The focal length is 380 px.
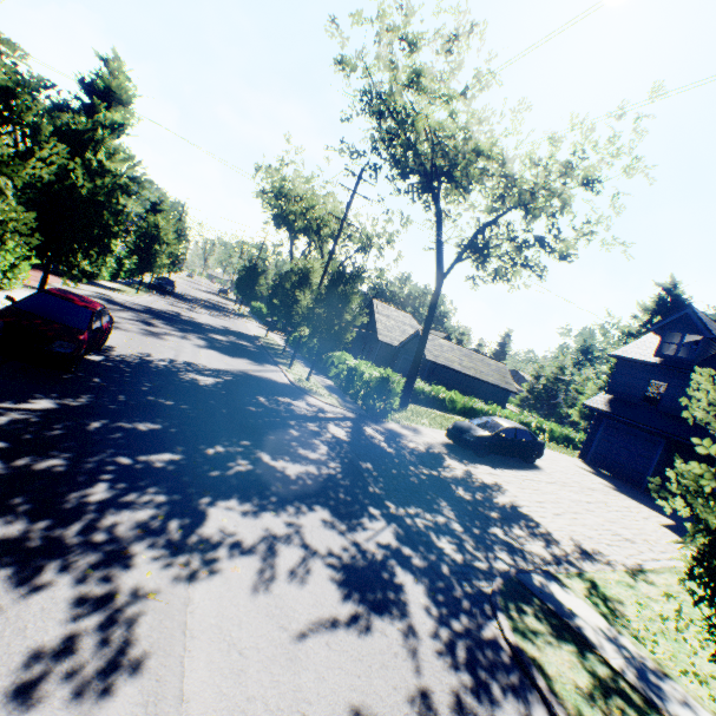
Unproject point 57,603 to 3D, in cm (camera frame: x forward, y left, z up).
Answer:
(388, 306, -250)

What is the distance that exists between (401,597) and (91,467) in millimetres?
5450

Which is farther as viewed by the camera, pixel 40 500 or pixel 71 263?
pixel 71 263

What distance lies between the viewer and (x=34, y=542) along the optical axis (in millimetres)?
4496

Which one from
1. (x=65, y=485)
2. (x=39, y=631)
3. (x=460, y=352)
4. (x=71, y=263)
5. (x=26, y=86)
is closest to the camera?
(x=39, y=631)

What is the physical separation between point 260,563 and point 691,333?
2541 centimetres

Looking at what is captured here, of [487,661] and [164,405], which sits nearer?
[487,661]

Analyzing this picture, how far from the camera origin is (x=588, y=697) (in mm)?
5116

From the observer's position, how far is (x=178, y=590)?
454cm

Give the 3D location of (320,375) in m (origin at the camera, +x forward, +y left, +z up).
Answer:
(24.07, 2.39, -1.14)

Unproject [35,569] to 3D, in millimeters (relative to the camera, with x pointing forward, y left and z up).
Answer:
(4163, 3511, -2306)

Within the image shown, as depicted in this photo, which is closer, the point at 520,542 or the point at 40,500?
the point at 40,500

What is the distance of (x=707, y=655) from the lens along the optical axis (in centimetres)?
737

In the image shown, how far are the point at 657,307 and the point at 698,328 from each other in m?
35.1

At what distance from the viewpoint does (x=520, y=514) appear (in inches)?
453

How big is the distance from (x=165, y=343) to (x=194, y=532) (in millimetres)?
13480

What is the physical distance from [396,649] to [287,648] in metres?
1.49

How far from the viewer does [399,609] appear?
5.61m

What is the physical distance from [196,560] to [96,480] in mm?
2290

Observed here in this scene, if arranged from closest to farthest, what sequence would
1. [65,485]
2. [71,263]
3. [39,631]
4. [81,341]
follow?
[39,631], [65,485], [81,341], [71,263]

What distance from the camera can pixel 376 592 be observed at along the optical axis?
5793 millimetres

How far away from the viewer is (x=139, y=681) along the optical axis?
3.45 m

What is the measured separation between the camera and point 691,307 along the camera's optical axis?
20509mm
